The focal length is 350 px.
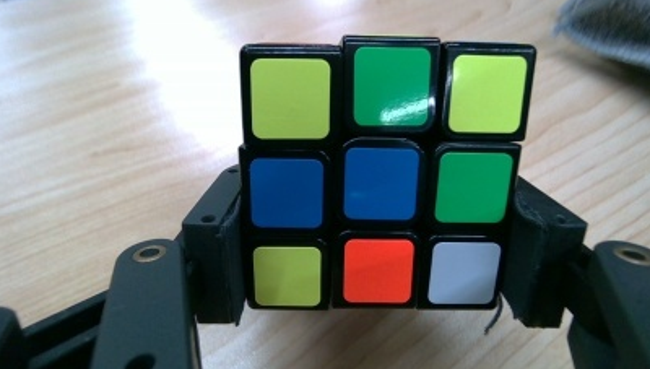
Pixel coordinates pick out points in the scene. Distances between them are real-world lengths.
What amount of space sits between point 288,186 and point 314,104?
1.9 centimetres

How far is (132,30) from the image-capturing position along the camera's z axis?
257 mm

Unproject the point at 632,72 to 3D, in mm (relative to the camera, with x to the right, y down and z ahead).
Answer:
(184, -67, 207)

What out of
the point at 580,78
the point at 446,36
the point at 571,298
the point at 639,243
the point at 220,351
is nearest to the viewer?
the point at 571,298

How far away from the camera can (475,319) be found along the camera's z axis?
11.6cm

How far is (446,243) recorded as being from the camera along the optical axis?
0.273 feet

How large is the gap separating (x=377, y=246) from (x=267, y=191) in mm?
29

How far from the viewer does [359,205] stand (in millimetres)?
83

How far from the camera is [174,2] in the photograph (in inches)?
11.26

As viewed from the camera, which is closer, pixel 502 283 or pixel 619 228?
pixel 502 283

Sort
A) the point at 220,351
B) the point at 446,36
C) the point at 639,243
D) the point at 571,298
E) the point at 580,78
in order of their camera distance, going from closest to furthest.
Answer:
1. the point at 571,298
2. the point at 220,351
3. the point at 639,243
4. the point at 580,78
5. the point at 446,36

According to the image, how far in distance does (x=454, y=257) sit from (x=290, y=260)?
3.9cm

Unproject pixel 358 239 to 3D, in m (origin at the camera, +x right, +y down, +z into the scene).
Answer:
(0.008, 0.013, 0.084)

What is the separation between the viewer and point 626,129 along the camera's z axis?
0.17m

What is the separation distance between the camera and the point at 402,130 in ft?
0.26

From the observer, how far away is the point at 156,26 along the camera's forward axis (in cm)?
26.0

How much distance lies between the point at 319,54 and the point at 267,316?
8.7 cm

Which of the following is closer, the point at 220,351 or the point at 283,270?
the point at 283,270

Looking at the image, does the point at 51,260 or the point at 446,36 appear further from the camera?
the point at 446,36

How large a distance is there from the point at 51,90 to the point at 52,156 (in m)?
0.06

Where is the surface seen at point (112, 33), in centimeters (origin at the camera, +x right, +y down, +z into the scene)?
(-15.4, -11.0, 25.4)

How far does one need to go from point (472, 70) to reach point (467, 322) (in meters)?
0.08

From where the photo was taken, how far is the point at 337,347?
11.2 cm
